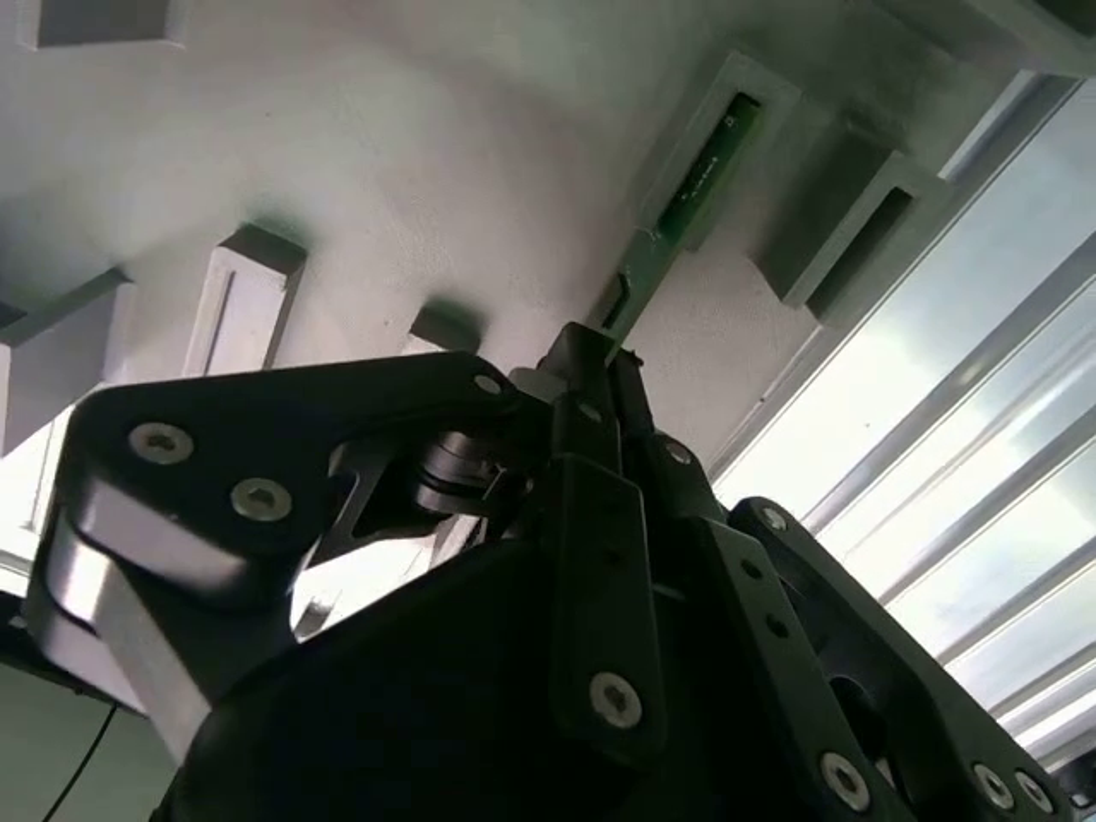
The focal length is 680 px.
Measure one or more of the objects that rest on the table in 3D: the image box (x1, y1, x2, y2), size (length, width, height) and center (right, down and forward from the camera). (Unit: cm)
gray plastic block: [755, 128, 944, 315], [3.4, 1.4, 2.3], [6.1, -4.0, 14.3] cm

